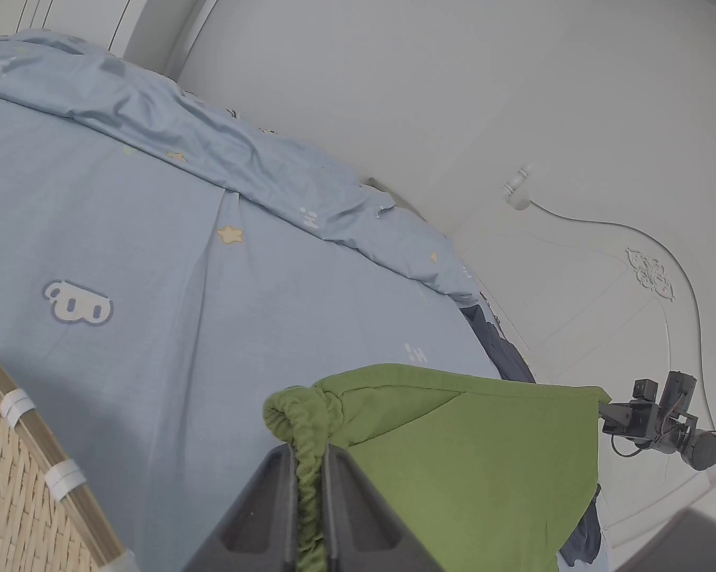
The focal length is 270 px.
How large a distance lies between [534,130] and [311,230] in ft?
4.751

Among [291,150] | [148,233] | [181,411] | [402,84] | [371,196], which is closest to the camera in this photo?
[181,411]

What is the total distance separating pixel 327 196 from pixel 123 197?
0.344m

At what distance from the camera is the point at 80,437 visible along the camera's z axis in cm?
8.2

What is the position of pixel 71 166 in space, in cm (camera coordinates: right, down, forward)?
(-30.4, -14.3, 18.7)

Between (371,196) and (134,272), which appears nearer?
(134,272)

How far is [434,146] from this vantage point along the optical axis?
1.550 meters

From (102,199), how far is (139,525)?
0.281 metres

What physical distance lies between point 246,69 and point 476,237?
1.322 meters

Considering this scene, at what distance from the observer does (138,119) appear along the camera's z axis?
0.293m

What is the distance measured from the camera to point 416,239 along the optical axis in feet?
2.266

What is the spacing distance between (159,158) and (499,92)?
1.852 m

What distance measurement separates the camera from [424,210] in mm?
1736

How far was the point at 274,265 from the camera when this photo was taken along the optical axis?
1.038 ft

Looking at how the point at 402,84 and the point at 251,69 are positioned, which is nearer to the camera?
the point at 251,69

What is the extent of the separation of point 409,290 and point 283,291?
0.342 metres

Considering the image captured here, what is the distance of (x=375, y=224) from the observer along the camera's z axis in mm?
577

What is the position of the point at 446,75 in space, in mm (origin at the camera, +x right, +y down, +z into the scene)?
(516, -1127, 1277)

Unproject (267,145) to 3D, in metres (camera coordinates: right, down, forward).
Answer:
(-0.164, -0.272, 0.475)

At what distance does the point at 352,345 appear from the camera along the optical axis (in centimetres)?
30.8

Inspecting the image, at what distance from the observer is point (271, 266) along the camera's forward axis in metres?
0.310

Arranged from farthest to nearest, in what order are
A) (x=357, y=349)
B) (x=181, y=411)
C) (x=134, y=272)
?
(x=357, y=349)
(x=134, y=272)
(x=181, y=411)
